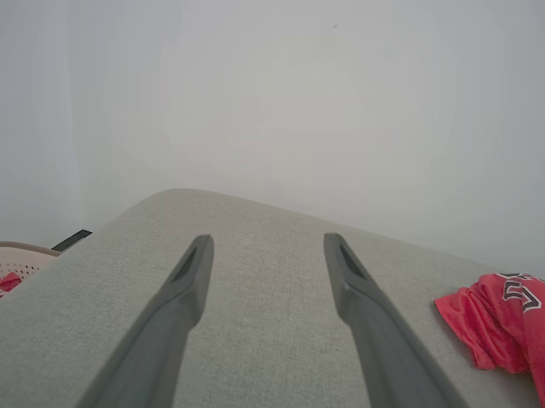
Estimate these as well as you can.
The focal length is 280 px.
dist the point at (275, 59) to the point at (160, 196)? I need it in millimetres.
approx. 340 millimetres
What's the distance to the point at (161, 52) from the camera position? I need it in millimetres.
approx. 561 millimetres
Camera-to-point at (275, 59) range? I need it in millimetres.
approx. 537 millimetres
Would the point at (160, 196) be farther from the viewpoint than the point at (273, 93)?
no
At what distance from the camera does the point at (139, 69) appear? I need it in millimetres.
approx. 584 millimetres
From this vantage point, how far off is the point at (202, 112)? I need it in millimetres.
approx. 607 millimetres
